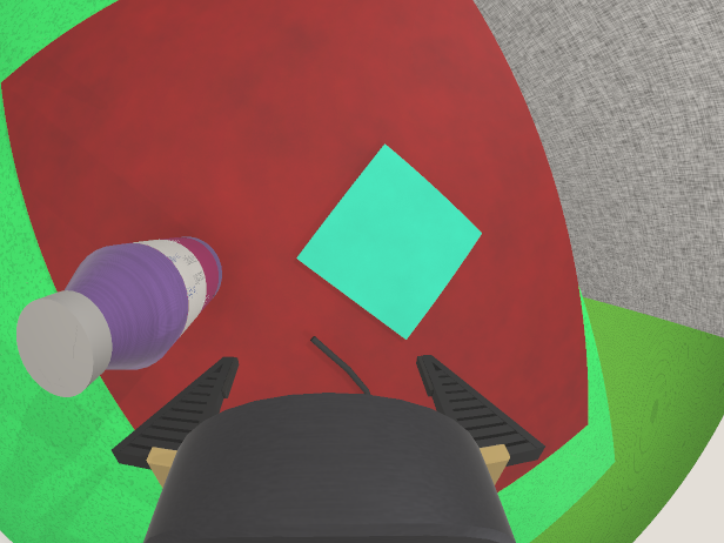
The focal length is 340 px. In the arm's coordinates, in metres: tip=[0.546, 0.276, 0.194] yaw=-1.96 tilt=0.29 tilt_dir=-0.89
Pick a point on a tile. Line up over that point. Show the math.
Tile: at (391, 242)
Spot straight below the gripper: (303, 300)
Gap right in the image ≈ 0.067 m
Gap up in the image ≈ 0.042 m
Image right, in the arm's axes = (cos(yaw), sin(yaw)) = (cos(-1.96), sin(-1.96)) = (-0.379, -0.925)
Image up, in the arm's axes = (-sin(yaw), cos(yaw)) = (0.925, -0.379)
Move = gap right · image right + gap up · image up = 0.067 · (-0.379, -0.925) + 0.042 · (0.925, -0.379) = (0.013, -0.078) m
New position = tip + move = (0.546, 0.276) + (0.013, -0.078) = (0.559, 0.198) m
Length of the move = √(0.013² + (-0.078)²) = 0.079 m
Lined up before moving (within 0.02 m)? 0.079 ≥ 0.02, so no
